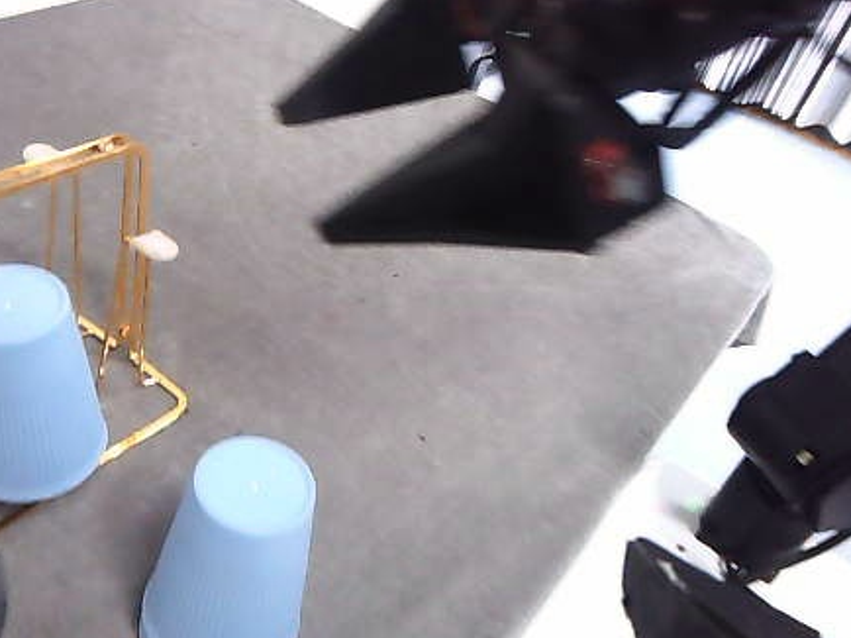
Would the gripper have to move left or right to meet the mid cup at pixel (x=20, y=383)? left
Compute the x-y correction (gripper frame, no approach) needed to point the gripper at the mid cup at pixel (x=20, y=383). left: 14.4 cm, down: 9.2 cm
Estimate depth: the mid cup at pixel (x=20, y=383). 42.9 cm
